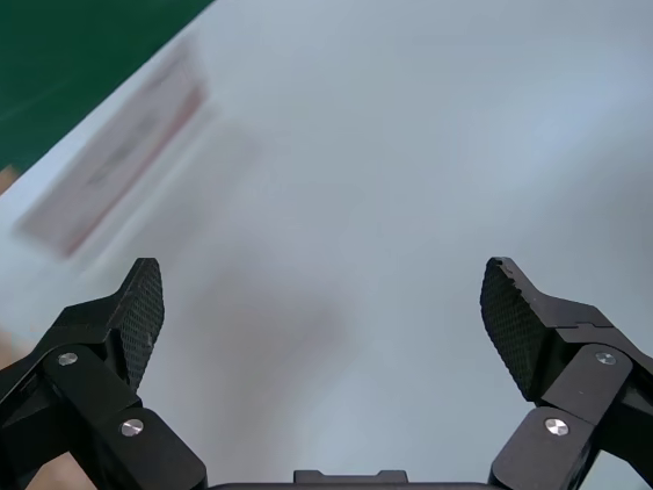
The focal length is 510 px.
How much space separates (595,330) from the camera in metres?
0.12

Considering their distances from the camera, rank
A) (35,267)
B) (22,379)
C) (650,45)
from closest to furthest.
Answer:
1. (22,379)
2. (35,267)
3. (650,45)

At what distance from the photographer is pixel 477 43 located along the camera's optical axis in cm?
52.2

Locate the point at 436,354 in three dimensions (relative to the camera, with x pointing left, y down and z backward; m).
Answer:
(-0.098, 0.099, -0.464)

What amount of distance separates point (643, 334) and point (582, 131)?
20.2 centimetres

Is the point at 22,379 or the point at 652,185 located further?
the point at 652,185

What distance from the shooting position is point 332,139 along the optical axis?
482 mm

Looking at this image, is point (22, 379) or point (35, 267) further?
point (35, 267)

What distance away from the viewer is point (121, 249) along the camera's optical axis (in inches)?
17.08

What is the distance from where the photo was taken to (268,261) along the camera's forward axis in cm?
45.3

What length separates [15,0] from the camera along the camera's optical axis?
45.8cm

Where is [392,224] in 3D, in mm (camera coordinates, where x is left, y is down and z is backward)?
(-60, -19, -478)

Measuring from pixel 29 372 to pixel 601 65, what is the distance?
59.3cm

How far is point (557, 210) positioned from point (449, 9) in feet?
0.75

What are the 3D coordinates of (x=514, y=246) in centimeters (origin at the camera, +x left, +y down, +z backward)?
(-17.6, 0.2, -49.4)

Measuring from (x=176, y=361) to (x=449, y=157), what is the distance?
0.32 metres

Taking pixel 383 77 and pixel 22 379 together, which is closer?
pixel 22 379

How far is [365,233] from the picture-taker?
0.47 m

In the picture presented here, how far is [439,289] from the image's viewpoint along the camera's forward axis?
475mm

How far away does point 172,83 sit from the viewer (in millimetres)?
418

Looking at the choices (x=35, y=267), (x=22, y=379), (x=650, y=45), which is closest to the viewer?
(x=22, y=379)

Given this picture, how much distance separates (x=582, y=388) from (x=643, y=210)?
1.616 feet

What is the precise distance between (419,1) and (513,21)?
0.325ft
